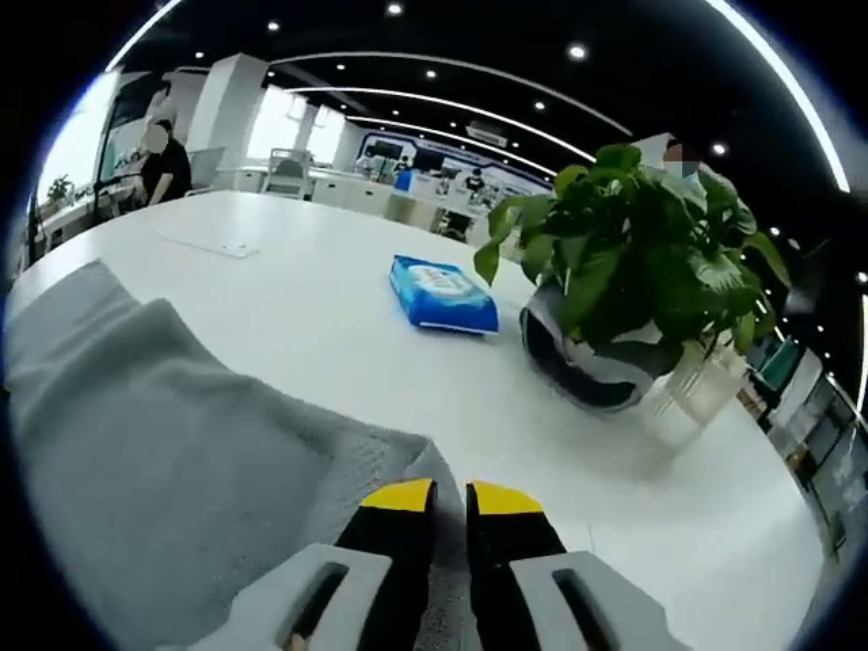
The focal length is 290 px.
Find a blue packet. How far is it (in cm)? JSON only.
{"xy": [438, 297], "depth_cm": 31.2}
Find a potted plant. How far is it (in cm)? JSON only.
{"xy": [631, 254], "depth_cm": 18.5}
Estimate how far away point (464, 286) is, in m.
0.368
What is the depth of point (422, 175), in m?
2.588
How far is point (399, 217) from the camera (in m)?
2.739
